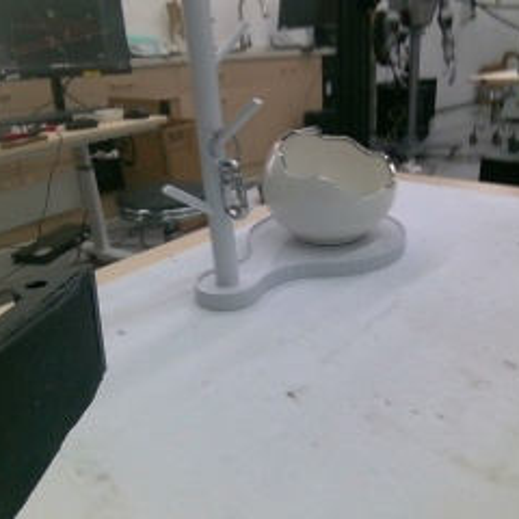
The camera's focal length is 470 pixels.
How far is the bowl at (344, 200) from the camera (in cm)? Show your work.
Actual span ~ 12.5 cm
Edge pixels: (264, 177), (391, 202)
Span in pixels = sqrt((391 - 264)**2 + (202 - 177)**2) = 129 px
Distance = focal length * actual span / span in pixels = 470 * 12.5 / 129 = 45.5 cm
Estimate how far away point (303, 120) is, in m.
3.637
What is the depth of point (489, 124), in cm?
454.5
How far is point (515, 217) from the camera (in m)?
0.597
